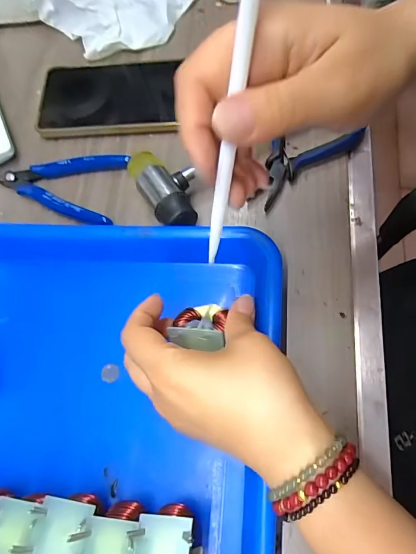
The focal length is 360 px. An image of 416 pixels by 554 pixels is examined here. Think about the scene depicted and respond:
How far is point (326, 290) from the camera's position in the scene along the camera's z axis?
269 mm

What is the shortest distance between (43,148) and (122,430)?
0.269 metres

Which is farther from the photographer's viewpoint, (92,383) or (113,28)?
(113,28)

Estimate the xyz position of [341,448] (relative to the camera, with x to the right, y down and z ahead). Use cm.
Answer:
(6.2, 8.0, 15.0)

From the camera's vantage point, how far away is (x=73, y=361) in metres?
0.283

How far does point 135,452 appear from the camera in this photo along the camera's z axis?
24.5 cm

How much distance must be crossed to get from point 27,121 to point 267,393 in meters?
0.356

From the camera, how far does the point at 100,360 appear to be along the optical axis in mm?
282

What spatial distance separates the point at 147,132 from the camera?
1.162ft

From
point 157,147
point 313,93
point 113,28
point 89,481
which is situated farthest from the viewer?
point 113,28

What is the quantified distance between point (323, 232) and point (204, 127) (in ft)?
0.520

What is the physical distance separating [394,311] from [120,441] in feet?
1.002

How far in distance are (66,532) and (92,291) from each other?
0.553ft

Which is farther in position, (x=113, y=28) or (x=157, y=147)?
(x=113, y=28)

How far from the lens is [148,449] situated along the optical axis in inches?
9.70

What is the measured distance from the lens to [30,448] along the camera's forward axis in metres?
0.250

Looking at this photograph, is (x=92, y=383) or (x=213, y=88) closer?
(x=213, y=88)

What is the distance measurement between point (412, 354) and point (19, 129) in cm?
44.0

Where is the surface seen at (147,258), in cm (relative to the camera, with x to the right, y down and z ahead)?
(-4.5, -1.0, 29.4)

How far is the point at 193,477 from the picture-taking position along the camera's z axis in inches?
9.32

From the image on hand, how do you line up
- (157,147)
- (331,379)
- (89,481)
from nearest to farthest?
(89,481)
(331,379)
(157,147)

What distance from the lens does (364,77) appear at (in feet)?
0.493

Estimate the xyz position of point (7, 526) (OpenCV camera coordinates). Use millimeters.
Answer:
(-110, 141, 196)
